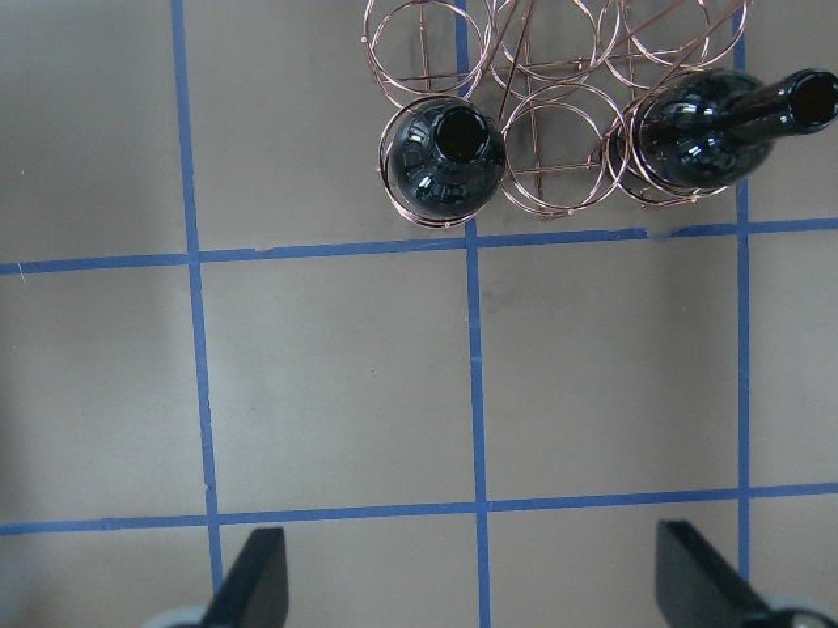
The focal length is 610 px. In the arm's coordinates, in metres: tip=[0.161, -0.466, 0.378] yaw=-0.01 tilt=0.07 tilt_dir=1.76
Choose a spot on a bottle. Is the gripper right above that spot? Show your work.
Bottle: pixel (711, 127)
Spot straight below the gripper: (442, 368)
Offset right in the picture ≈ 0.153 m
Offset up in the picture ≈ 0.160 m
Picture right, in the arm's axes = (cos(yaw), sin(yaw)) = (cos(-0.01), sin(-0.01)) = (1.000, -0.010)
Picture up, in the arm's axes = (-sin(yaw), cos(yaw)) = (0.010, 1.000)
Move = offset right × picture right + offset up × picture up = 0.153 × (1.000, -0.010) + 0.160 × (0.010, 1.000) = (0.155, 0.158) m
New position = tip + move = (0.161, -0.466) + (0.155, 0.158) = (0.316, -0.308) m
Distance to move = √(0.155² + 0.158²) = 0.221 m
Lined up (within 0.02 m)? 0.221 ≥ 0.02, so no
